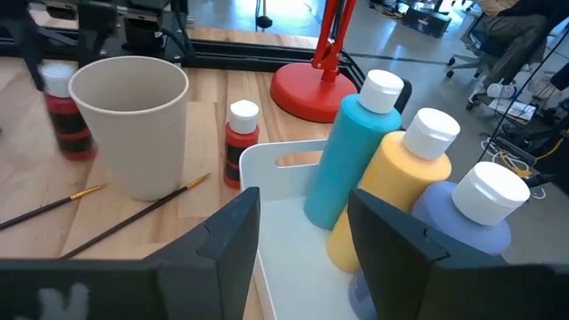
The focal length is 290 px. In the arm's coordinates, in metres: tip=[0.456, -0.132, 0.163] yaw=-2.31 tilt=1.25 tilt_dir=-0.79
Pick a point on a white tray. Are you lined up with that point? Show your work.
White tray: pixel (284, 222)
Going straight down, the gripper lands: below the picture
Gap right in the picture ≈ 0.020 m
Gap up in the picture ≈ 0.121 m
Picture right, in the arm's axes = (cos(yaw), sin(yaw)) = (cos(-2.31), sin(-2.31)) = (-0.674, -0.739)
Picture up, in the arm's axes = (-sin(yaw), cos(yaw)) = (0.739, -0.674)
Move = gap right * picture right + gap up * picture up = 0.020 * (-0.674, -0.739) + 0.121 * (0.739, -0.674) = (0.076, -0.096) m
New position = tip + move = (0.456, -0.132) + (0.076, -0.096) = (0.532, -0.228) m
Length of the move = sqrt(0.076^2 + (-0.096)^2) = 0.122 m
Lined up (within 0.02 m)? 0.122 >= 0.02, so no
